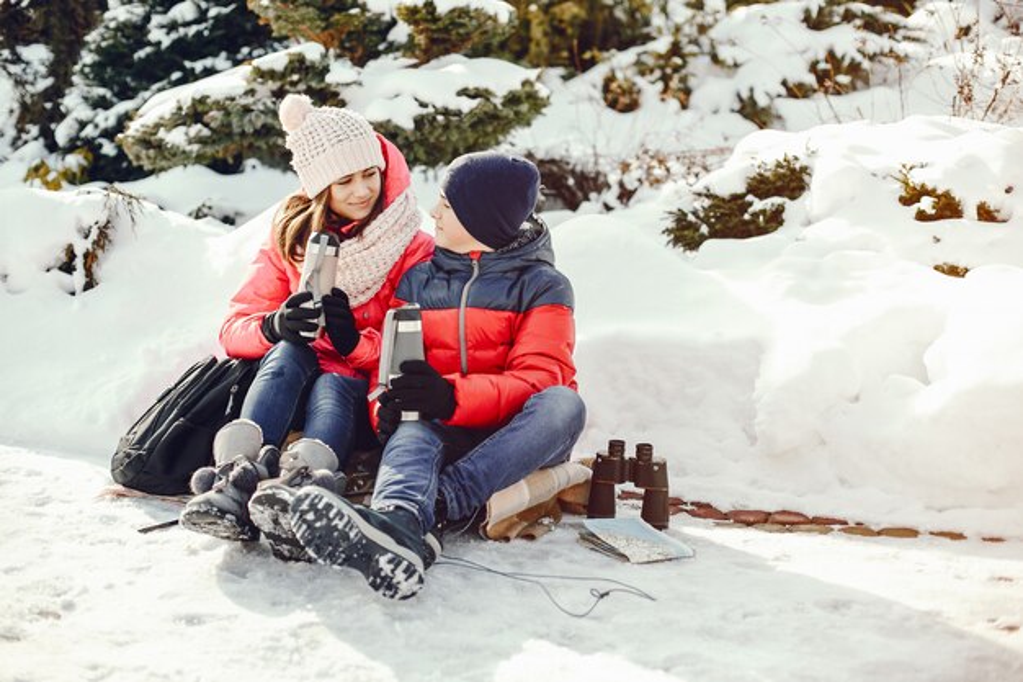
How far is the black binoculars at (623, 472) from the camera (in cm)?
318.9
